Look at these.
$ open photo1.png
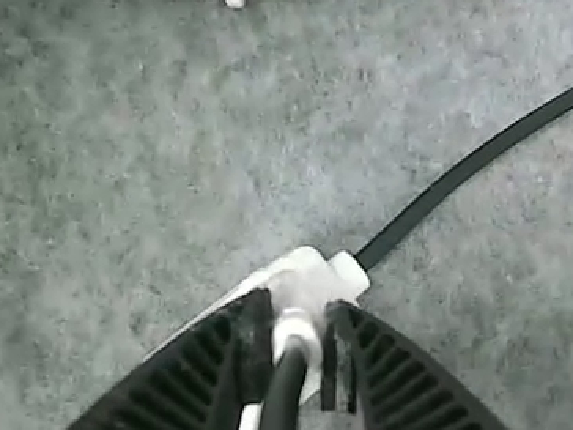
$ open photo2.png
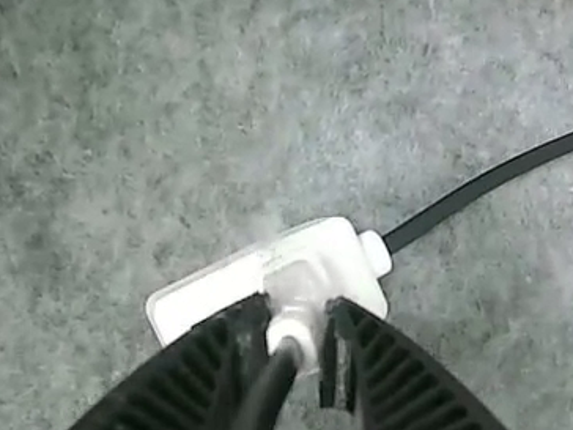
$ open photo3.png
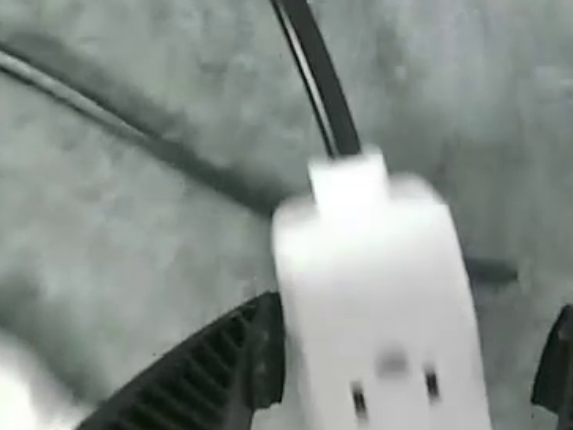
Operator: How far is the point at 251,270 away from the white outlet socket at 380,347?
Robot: 1.3 inches.
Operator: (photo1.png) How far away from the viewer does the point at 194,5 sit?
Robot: 7.2 inches.
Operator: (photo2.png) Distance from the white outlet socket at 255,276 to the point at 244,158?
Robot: 1.2 inches.
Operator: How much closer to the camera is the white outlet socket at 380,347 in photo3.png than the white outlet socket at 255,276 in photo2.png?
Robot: 2.0 inches.
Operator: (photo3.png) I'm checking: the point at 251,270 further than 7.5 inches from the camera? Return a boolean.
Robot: False
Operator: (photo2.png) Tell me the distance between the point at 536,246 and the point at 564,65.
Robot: 2.1 inches.
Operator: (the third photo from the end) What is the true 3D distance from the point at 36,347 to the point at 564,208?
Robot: 5.7 inches.
